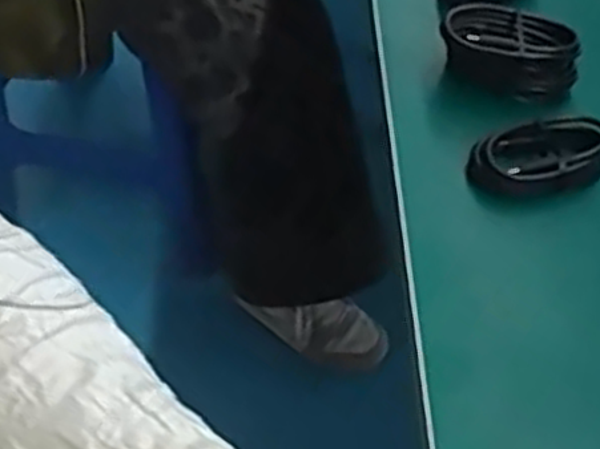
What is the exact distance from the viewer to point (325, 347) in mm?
1163

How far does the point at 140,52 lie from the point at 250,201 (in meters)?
0.21

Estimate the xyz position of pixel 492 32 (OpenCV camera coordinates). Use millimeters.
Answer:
(107, -106, 500)

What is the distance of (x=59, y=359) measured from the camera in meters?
0.34

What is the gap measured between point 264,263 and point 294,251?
66mm

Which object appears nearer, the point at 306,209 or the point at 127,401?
the point at 127,401

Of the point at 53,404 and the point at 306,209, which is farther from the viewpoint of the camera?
the point at 306,209

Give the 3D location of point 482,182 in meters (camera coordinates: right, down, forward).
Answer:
(0.095, -0.022, 0.477)

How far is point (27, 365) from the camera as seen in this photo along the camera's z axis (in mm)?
343

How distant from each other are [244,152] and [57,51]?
0.23 metres

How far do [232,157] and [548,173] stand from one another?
0.61 meters

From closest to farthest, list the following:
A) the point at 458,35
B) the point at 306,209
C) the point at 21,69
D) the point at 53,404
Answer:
the point at 53,404
the point at 458,35
the point at 21,69
the point at 306,209

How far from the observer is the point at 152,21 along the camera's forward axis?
2.961 ft

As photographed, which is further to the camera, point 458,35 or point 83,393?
point 458,35

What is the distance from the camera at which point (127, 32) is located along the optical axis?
3.058 feet

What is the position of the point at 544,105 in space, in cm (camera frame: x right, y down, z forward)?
(13.8, -6.7, 50.9)

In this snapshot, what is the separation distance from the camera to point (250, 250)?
110.6cm

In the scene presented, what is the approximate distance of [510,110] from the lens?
0.51m

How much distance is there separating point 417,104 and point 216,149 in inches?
20.88

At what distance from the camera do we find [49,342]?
348 millimetres

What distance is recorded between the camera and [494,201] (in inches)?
18.84

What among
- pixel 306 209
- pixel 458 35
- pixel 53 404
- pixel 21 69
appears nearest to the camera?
pixel 53 404

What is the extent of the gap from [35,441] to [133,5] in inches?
24.94
